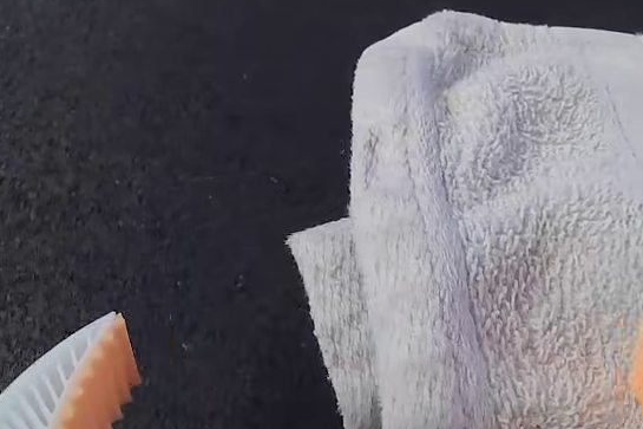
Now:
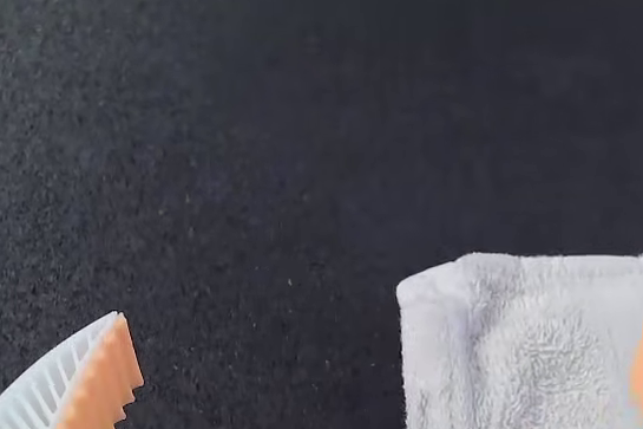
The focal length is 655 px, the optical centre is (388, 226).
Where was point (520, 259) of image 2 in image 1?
[500, 23]
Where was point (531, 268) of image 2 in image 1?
[512, 32]
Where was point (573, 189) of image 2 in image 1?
out of view
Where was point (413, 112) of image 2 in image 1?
out of view
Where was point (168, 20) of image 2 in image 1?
out of view
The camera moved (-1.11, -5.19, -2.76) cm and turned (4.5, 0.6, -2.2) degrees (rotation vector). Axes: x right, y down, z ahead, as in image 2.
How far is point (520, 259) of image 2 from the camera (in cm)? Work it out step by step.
Same point in image 1: (500, 23)
Lens distortion: too large to triangulate
Depth by eye ≈ 20.5 cm
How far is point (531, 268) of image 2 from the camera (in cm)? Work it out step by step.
Same point in image 1: (512, 32)
Lens distortion: too large to triangulate
Depth by eye ≈ 20.4 cm
